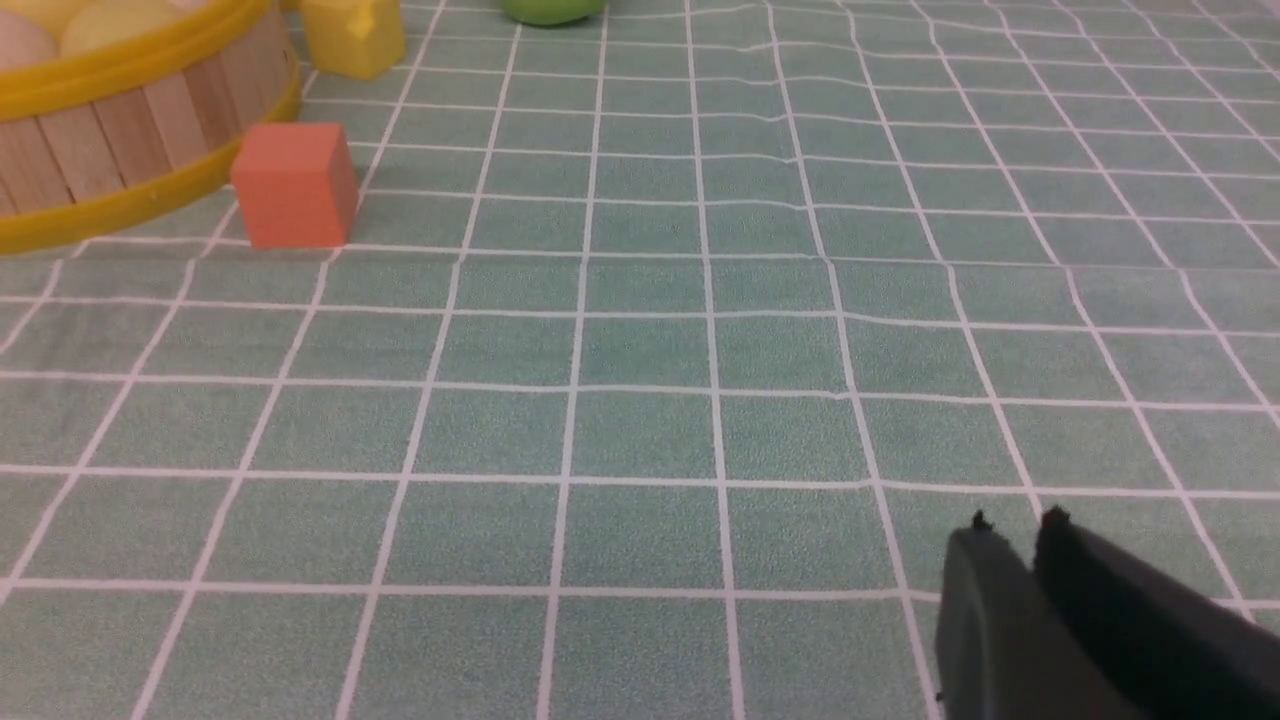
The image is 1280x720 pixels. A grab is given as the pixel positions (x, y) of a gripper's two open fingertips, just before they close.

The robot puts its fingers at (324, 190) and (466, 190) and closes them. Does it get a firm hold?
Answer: No

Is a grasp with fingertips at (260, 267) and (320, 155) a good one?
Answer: Yes

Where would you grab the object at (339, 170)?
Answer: [[229, 208], [378, 206]]

